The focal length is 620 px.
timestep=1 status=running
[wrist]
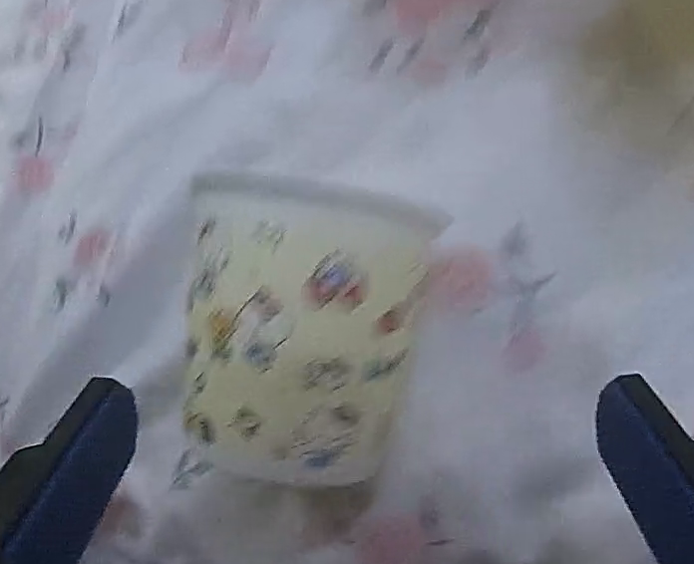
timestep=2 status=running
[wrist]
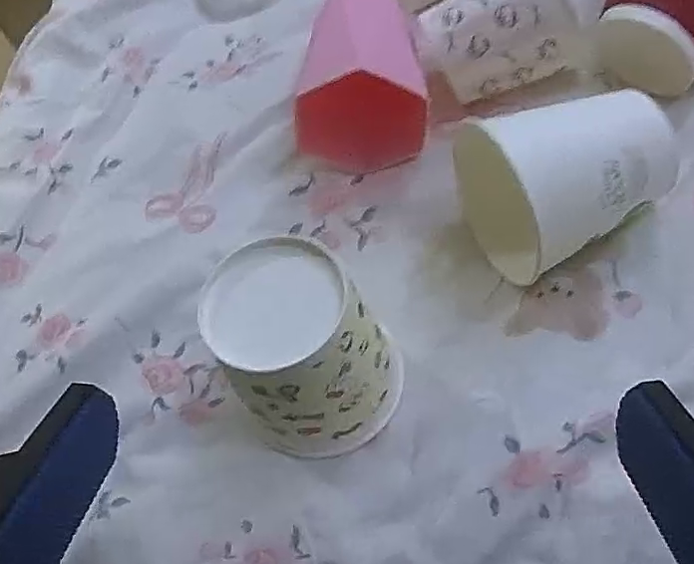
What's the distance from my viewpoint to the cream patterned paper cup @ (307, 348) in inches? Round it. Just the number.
8
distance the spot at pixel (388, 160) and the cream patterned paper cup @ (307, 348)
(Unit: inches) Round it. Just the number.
5
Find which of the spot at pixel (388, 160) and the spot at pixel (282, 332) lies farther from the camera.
spot at pixel (388, 160)
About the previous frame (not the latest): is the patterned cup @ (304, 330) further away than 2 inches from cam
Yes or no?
yes
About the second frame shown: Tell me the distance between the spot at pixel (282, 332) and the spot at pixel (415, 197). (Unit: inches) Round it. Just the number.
5
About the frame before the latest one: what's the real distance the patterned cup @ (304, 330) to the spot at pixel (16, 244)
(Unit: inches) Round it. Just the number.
7
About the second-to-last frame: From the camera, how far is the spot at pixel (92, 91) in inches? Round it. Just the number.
10
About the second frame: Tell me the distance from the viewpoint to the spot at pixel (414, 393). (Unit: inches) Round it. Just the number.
10
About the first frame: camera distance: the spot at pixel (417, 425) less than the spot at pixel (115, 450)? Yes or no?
no
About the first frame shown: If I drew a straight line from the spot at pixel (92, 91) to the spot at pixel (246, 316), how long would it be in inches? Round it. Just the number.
7
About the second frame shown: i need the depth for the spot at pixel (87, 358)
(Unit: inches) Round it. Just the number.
11
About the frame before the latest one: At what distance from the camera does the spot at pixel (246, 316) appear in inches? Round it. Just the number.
5
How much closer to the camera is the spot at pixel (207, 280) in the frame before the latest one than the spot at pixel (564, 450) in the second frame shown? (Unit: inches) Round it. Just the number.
3
